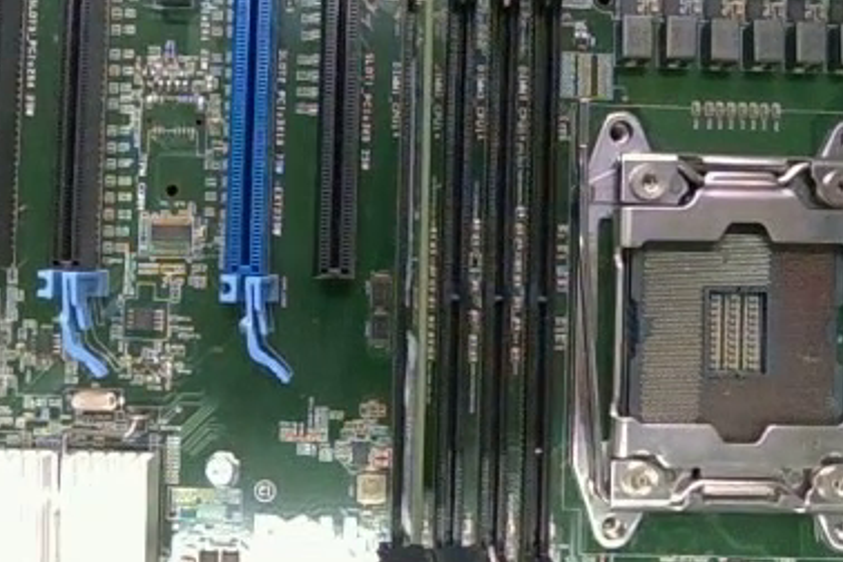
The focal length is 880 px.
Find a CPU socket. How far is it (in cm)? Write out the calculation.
Pixel: (741, 369)
Endpoints: (743, 509), (749, 159)
Apparent size = sqrt((749 - 743)**2 + (509 - 159)**2) = 350 px
True size ~ 8.2 cm
Depth = focal length * true size / apparent size = 880 * 8.2 / 350 = 20.6 cm
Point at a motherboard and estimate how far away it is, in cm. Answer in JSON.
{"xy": [529, 134], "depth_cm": 21.0}
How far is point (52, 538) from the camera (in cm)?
19.9
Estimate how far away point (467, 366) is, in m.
0.208
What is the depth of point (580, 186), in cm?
20.7
